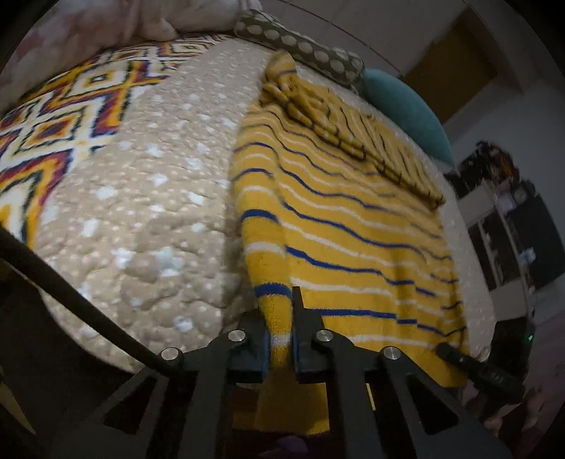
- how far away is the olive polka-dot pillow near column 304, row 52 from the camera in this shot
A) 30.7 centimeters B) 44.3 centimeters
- B)
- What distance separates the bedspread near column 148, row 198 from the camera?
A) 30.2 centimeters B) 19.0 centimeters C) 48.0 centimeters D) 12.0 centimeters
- D)
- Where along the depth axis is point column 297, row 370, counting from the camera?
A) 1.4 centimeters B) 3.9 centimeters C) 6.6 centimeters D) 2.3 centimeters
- C)
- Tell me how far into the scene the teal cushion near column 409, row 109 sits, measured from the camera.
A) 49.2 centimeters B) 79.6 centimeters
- A)
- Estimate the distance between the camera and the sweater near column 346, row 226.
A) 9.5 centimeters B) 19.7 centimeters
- B)
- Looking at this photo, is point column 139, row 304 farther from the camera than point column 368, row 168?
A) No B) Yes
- A)
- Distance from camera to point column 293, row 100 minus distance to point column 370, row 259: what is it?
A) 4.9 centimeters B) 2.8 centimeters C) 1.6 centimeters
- A)
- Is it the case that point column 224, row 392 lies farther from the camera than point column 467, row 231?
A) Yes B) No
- B)
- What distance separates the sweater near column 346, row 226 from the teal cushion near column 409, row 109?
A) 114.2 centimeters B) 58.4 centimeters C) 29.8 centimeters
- B)
